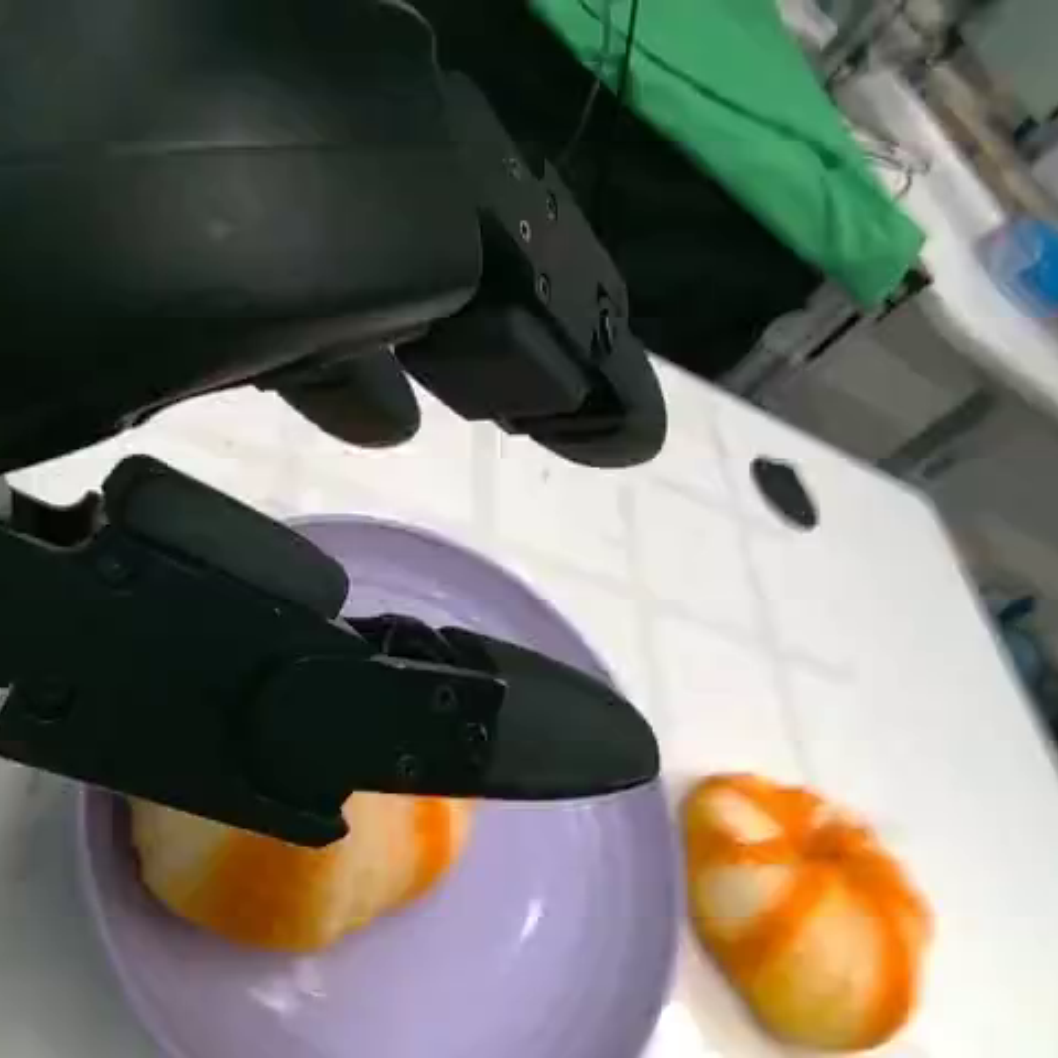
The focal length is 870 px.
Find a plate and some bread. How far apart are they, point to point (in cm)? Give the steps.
Plate: pixel (532, 970), depth ≈ 27.0 cm
Bread: pixel (289, 882), depth ≈ 21.2 cm
Difference in the image plane ≈ 8.0 cm
Depth difference = 27.0 − 21.2 = 5.8 cm
Straight-line distance = √(difference in the image plane² + depth difference²) = √(8.0² + 5.8²) = 9.9 cm
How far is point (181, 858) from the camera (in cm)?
21.1
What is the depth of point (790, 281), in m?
0.751
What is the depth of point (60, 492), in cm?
28.5
